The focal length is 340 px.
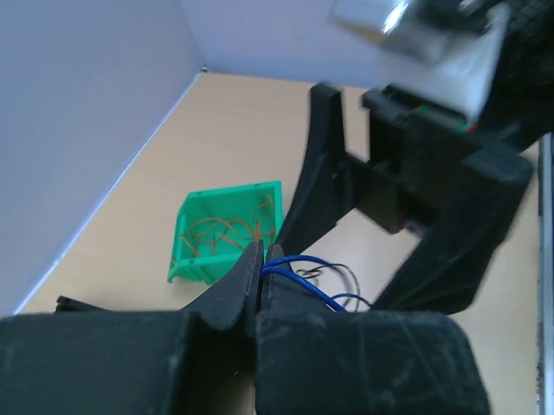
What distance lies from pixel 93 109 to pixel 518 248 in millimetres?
708

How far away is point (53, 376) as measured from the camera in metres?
0.030

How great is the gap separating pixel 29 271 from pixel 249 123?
0.468 meters

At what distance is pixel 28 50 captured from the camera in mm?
475

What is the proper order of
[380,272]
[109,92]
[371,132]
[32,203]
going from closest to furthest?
1. [371,132]
2. [380,272]
3. [32,203]
4. [109,92]

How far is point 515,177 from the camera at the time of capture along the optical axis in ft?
0.411

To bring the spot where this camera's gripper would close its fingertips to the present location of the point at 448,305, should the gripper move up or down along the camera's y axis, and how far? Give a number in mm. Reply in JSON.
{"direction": "down", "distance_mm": 34}

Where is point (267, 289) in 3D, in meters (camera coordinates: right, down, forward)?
(-0.003, 0.021, 0.092)

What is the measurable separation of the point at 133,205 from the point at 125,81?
237 mm

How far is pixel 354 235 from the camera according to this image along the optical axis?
513 mm

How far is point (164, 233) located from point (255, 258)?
0.491m

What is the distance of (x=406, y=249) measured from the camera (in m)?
0.489

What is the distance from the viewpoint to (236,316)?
2.60 inches

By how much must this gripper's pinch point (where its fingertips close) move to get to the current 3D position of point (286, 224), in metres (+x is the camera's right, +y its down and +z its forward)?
(0.010, -0.008, 0.074)

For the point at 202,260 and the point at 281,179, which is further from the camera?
the point at 281,179

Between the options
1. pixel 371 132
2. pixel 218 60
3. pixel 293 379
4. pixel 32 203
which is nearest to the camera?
pixel 293 379

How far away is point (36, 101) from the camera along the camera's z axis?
1.639 ft

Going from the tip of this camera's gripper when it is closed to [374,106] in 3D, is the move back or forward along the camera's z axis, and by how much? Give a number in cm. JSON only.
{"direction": "forward", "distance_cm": 4.1}

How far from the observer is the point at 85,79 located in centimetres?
56.3

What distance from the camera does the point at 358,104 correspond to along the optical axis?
0.676m

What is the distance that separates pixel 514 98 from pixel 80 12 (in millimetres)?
620

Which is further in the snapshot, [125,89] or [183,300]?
[125,89]

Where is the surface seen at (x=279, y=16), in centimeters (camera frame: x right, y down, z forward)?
(-0.1, -39.5, 67.9)

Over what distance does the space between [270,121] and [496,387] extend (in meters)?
0.557

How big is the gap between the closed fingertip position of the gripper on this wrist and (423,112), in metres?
0.099

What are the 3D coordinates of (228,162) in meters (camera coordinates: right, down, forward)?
(-0.097, -0.093, 0.639)

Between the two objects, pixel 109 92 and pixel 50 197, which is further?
pixel 109 92
